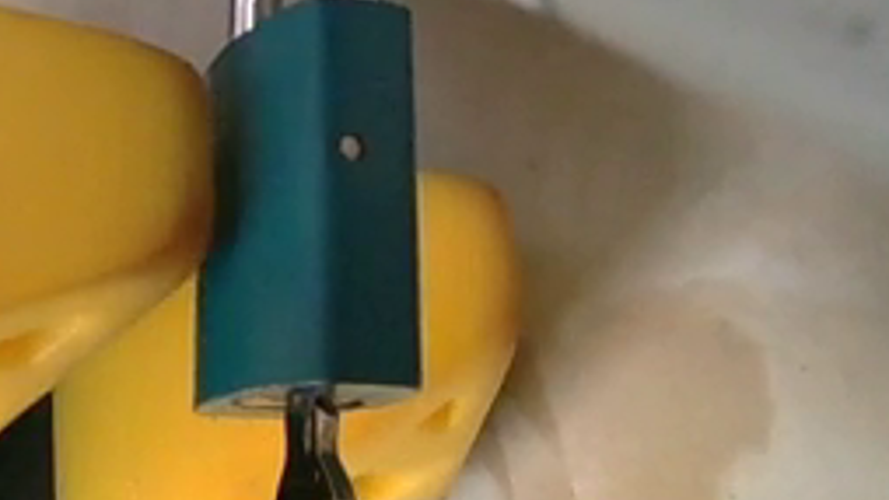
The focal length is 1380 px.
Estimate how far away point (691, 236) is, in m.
0.131
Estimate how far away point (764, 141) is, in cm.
12.4
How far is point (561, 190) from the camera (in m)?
0.147
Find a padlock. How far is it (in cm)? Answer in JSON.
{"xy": [309, 284], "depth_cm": 8.6}
